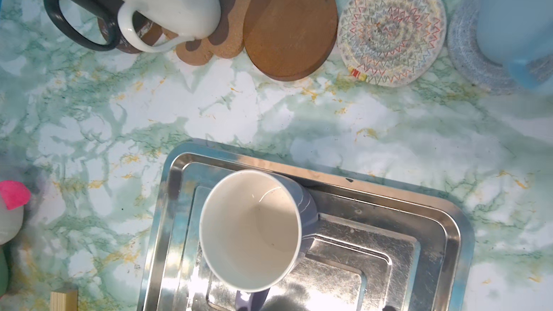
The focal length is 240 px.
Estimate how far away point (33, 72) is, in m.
0.365
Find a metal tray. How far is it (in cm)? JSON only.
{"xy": [391, 249], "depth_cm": 24.3}
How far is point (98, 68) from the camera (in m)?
0.339
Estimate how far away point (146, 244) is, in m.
0.314
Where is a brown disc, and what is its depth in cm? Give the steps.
Position in the image: (291, 16)
Edge pixels: (243, 28), (336, 28)
Size in the image = 336 − 243 = 93 px
Actual size ≈ 11.1 cm
Distance from the camera = focal length × actual size ÷ size in the image = 240 × 11.1 ÷ 93 = 28.6 cm
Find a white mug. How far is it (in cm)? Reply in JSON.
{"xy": [177, 1], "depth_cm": 22.7}
